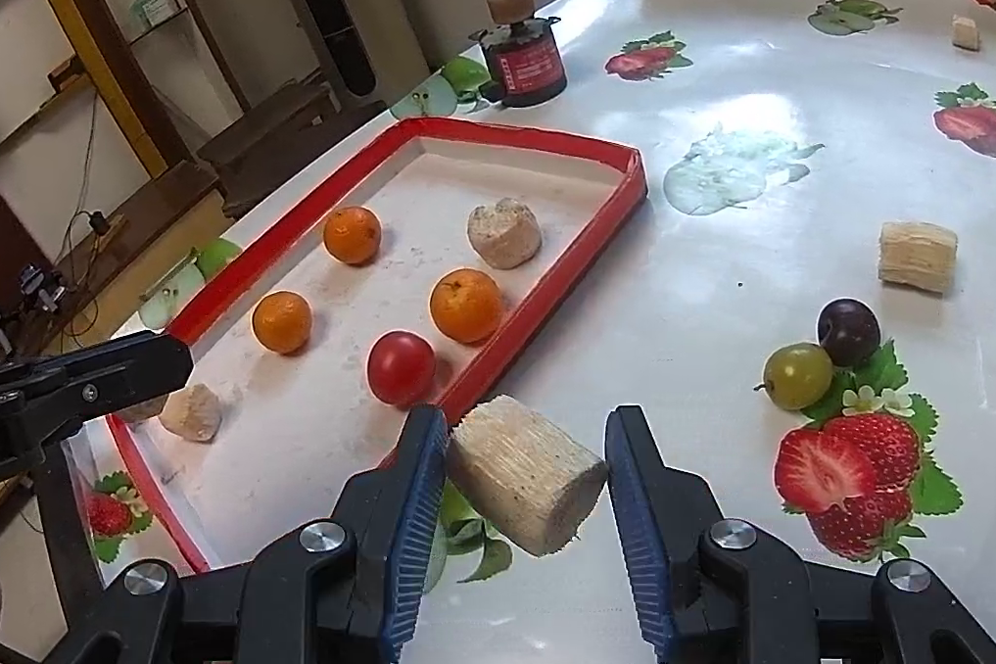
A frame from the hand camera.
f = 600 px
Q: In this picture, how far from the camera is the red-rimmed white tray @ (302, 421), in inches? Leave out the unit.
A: 11.1
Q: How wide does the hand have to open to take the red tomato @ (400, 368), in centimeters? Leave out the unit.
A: 3.1
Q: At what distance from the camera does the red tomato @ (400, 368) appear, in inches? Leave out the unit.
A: 10.2
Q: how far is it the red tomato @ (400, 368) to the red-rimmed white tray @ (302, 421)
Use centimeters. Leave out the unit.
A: 6.9
